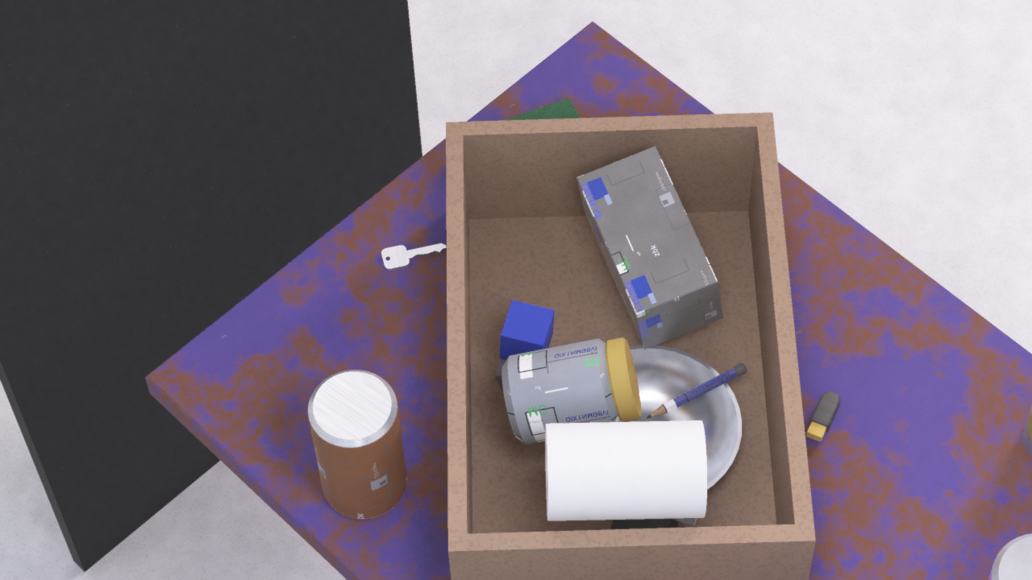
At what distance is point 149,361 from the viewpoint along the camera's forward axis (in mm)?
2431

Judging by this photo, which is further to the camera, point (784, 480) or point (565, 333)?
point (565, 333)

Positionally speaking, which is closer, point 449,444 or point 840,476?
point 449,444

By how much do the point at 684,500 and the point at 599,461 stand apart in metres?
0.07

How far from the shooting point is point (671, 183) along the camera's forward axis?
5.984ft

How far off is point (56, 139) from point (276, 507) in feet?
1.45

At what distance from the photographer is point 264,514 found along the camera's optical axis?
104.03 inches

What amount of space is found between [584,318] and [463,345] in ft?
0.58

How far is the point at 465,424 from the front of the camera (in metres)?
1.73

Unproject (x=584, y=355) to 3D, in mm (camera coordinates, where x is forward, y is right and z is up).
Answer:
(1744, 50, -49)

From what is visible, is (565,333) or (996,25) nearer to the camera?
(565,333)

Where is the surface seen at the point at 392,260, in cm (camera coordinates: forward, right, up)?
(194.5, -10.2, 2.4)

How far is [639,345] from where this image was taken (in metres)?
1.85

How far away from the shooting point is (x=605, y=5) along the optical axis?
303.2cm

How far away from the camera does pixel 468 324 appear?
6.072 ft

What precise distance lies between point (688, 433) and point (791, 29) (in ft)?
4.69

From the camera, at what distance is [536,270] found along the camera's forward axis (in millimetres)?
1938

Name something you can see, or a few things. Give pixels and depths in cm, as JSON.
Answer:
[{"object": "block", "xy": [526, 329], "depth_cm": 179.7}, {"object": "pencil", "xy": [700, 390], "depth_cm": 182.0}]
